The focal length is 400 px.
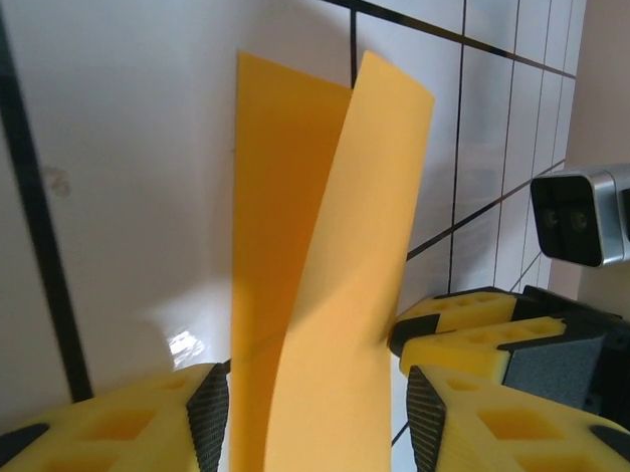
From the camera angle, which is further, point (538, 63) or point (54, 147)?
point (538, 63)

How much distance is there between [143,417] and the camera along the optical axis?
7.1 centimetres

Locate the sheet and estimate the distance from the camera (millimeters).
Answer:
(292, 246), 123 millimeters

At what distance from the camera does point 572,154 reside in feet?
1.833

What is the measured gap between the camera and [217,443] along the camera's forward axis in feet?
0.288

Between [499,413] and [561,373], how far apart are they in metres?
0.092

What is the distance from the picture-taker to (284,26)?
4.22 inches

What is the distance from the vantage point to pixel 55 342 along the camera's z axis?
0.074 meters

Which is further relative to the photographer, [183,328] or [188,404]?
[183,328]

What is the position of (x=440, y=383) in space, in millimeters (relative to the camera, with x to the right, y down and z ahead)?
(25, 29, 79)

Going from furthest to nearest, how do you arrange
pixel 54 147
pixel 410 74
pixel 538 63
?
pixel 538 63 → pixel 410 74 → pixel 54 147

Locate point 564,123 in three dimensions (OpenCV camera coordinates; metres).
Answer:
(0.297, -0.135, 0.473)

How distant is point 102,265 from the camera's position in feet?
0.259

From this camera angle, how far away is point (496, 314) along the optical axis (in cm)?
19.0

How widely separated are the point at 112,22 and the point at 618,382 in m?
0.196

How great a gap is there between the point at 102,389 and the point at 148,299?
0.020 metres

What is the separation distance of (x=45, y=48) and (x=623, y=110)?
2.155 feet

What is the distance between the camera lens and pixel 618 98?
52.2 cm
